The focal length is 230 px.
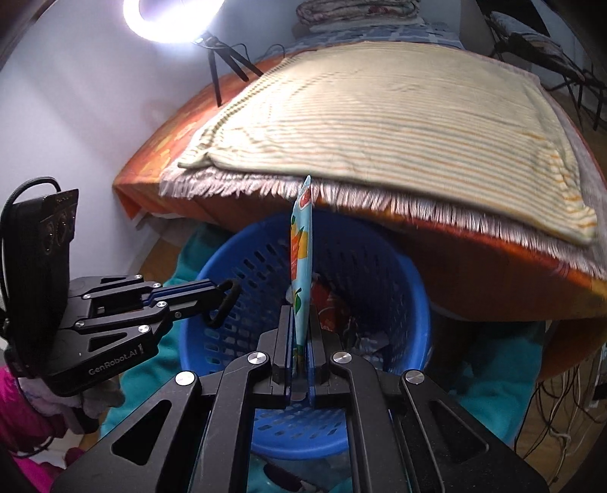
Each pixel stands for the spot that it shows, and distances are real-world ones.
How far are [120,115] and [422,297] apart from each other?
968mm

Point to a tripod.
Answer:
[173,14]

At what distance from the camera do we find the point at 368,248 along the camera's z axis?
0.765ft

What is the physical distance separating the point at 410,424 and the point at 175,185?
0.36 meters

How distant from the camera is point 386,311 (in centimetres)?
32.3

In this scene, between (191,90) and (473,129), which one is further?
(191,90)

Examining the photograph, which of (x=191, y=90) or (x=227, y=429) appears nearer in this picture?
(x=227, y=429)

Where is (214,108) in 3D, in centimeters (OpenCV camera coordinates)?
(-19.9, -34.1, 45.2)

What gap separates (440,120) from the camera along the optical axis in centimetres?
17.8

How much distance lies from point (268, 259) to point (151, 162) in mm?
401

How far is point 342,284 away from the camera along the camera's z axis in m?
0.35

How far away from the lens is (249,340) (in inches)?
12.96

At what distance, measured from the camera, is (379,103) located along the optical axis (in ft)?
0.72

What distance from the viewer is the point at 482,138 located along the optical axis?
0.500 feet

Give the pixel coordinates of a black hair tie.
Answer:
(224, 305)

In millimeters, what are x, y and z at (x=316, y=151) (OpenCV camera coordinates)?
(17, -96, 208)

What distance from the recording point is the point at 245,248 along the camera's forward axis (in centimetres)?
27.7

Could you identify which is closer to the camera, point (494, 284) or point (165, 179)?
point (494, 284)

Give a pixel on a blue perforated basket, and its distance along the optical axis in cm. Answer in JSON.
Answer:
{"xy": [379, 258], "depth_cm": 22.6}

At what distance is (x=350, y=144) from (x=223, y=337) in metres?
0.27
